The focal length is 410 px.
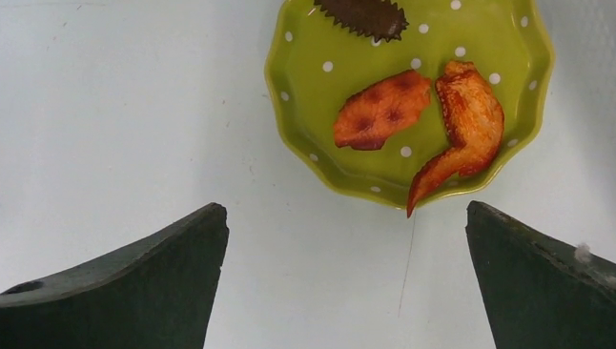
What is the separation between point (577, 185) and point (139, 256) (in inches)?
10.88

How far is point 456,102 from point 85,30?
316 mm

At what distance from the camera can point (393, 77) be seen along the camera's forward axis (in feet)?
0.91

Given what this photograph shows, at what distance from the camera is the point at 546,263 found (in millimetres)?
87

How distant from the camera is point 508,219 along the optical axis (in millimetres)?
119

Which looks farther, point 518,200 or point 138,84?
point 138,84

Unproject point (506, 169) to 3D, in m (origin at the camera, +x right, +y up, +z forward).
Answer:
(0.140, 0.004, 0.275)

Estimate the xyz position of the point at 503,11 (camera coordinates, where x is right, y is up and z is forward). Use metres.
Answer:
(0.135, 0.113, 0.269)

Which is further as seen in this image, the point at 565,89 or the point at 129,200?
the point at 129,200

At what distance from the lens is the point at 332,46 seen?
30.2 centimetres

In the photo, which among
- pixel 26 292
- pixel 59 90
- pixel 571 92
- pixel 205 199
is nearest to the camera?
pixel 26 292

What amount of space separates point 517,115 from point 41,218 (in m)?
0.39

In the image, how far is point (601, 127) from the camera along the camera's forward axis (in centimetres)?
25.9

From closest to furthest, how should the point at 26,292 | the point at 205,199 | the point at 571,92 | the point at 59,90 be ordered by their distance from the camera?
the point at 26,292 → the point at 571,92 → the point at 205,199 → the point at 59,90

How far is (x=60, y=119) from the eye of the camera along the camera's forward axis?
14.56 inches

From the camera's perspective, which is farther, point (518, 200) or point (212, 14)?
point (212, 14)

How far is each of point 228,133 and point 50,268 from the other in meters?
0.19

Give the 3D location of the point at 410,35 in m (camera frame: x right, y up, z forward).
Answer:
(0.074, 0.100, 0.288)

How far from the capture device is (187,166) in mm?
338

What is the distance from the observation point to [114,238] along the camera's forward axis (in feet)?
1.16

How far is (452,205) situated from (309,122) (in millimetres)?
120

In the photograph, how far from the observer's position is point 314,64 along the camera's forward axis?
30.5 cm

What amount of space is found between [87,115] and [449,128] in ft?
0.97
